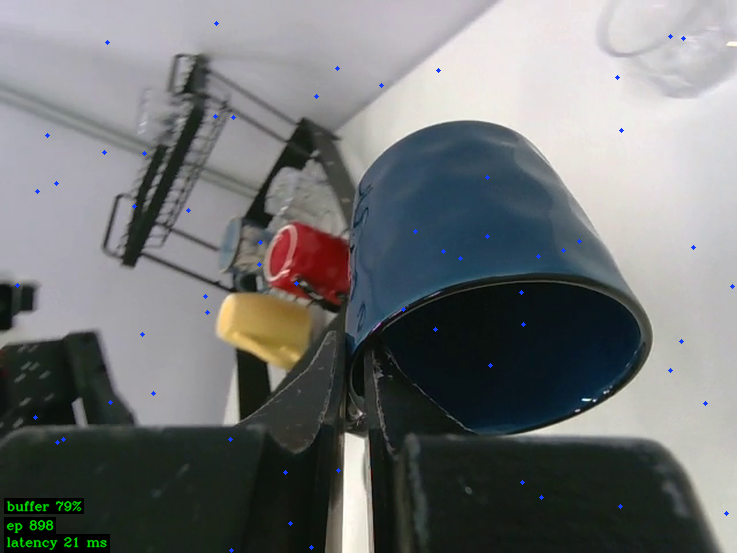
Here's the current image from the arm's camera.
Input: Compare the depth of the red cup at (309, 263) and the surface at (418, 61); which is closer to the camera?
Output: the red cup at (309, 263)
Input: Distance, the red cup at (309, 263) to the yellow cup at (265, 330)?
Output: 110 millimeters
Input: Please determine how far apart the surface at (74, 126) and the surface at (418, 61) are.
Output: 635 millimeters
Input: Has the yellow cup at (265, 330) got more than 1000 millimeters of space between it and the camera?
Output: no
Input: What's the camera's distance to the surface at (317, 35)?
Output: 597 millimeters
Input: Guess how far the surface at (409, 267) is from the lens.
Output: 112 millimeters
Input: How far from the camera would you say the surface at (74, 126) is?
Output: 811 millimeters
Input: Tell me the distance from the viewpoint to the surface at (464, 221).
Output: 114 millimeters
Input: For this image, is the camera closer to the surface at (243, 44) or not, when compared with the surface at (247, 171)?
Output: yes
